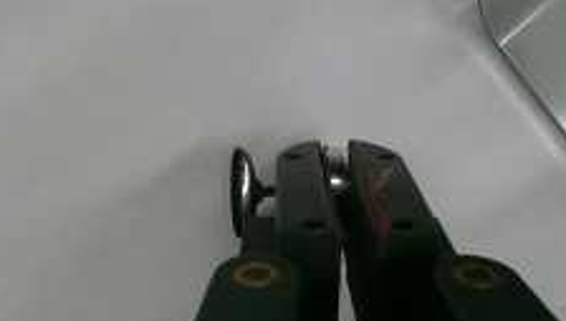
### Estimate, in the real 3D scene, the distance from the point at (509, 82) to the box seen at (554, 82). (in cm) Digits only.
1

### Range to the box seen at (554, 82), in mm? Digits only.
120

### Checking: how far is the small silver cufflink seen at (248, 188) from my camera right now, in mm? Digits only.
117

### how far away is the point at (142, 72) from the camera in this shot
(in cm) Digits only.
12

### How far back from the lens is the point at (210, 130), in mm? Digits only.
120

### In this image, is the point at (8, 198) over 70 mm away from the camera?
Yes

